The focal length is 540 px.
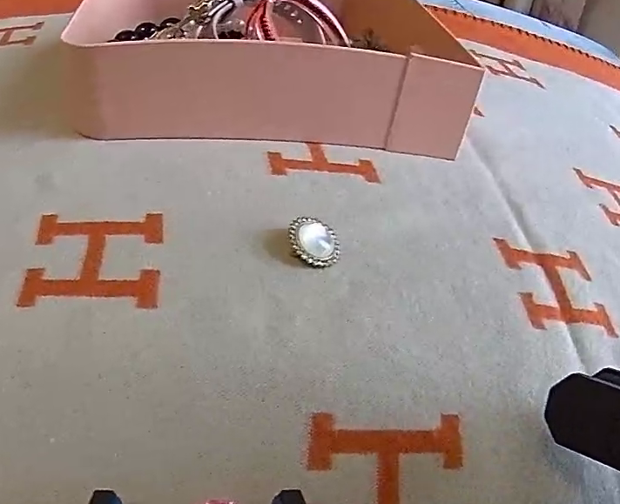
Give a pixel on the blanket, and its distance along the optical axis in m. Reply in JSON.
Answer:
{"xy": [18, 341], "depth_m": 0.140}

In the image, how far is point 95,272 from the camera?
0.539ft

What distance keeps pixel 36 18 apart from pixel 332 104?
0.252m

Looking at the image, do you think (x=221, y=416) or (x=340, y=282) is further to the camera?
(x=340, y=282)

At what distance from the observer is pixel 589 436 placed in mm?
117

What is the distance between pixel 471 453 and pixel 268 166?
0.441 feet

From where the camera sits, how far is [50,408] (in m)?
0.127

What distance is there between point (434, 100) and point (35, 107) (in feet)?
0.614

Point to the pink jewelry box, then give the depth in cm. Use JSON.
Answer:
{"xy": [245, 89], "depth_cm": 21.4}

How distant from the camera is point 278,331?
159mm

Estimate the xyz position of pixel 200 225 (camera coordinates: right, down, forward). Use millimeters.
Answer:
(-38, -10, 187)

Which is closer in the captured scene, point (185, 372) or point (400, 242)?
point (185, 372)

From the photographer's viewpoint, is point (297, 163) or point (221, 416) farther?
point (297, 163)

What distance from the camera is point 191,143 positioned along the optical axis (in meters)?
0.224

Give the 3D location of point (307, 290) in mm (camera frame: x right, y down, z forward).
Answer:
(-1, 12, 173)

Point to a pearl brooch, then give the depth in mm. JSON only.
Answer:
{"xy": [314, 243], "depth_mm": 183}

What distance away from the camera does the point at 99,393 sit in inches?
5.26

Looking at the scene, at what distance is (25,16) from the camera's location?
1.097 feet

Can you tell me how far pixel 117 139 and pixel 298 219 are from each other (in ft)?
0.305

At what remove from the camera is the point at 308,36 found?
27.3 centimetres
